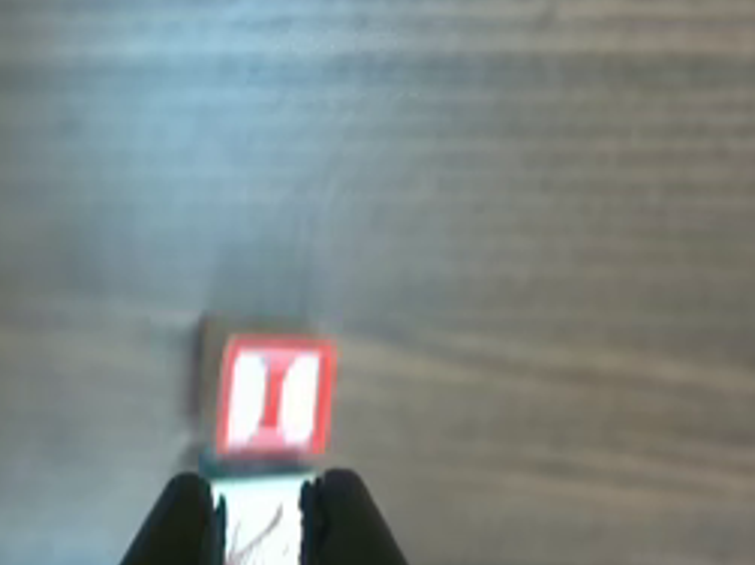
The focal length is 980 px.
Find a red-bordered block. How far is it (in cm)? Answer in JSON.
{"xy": [278, 368], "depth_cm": 25.9}
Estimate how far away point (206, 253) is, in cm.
28.1
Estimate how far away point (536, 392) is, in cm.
30.7
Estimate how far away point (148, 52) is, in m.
0.27
